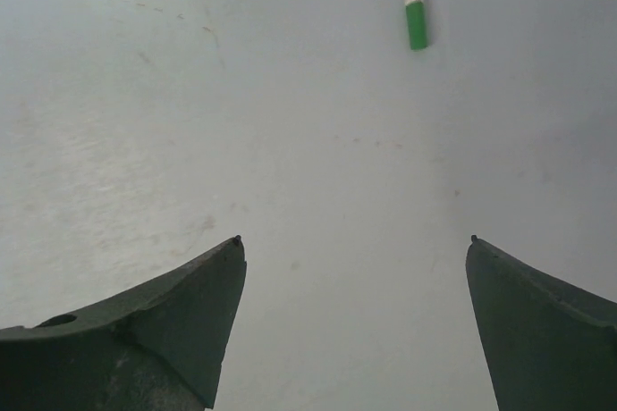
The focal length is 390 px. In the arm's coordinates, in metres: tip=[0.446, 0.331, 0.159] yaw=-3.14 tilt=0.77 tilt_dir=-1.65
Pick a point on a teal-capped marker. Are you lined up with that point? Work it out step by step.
Teal-capped marker: pixel (418, 4)
Going straight down, the gripper lands at: (341, 200)
Gap right in the image ≈ 0.052 m
Gap up in the image ≈ 0.137 m
Image right, in the arm's axes = (cos(yaw), sin(yaw)) = (cos(-3.14), sin(-3.14)) = (-1.000, -0.002)
Image up, in the arm's axes = (-sin(yaw), cos(yaw)) = (0.002, -1.000)
Move = gap right × image right + gap up × image up = 0.052 × (-1.000, -0.002) + 0.137 × (0.002, -1.000) = (-0.052, -0.137) m
New position = tip + move = (0.446, 0.331) + (-0.052, -0.137) = (0.394, 0.194) m
Length of the move = √((-0.052)² + (-0.137)²) = 0.147 m
Lined up (within 0.02 m)? 0.147 ≥ 0.02, so no
